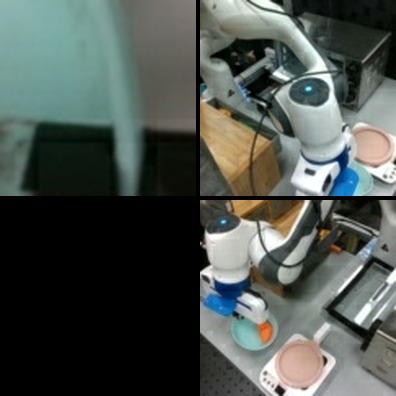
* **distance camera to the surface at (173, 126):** 16 cm
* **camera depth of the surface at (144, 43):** 16 cm
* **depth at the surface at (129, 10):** 16 cm
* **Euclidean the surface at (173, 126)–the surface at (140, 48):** 3 cm
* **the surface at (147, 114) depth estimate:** 16 cm
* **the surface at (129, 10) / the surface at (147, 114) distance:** 4 cm
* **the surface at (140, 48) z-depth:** 16 cm
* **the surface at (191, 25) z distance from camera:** 16 cm
